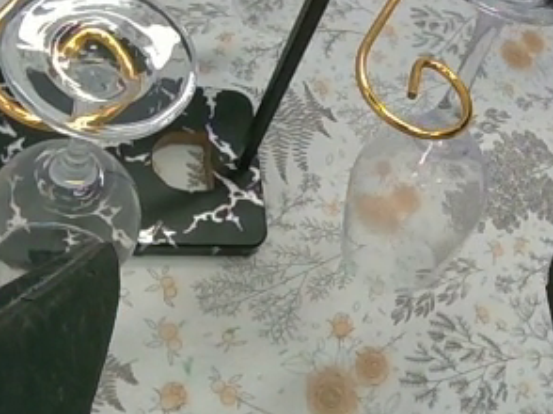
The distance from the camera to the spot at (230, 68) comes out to 0.64 m.
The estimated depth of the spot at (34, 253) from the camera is 0.36 m.
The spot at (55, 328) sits 0.12 m from the camera.
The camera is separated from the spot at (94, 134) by 0.26 m.
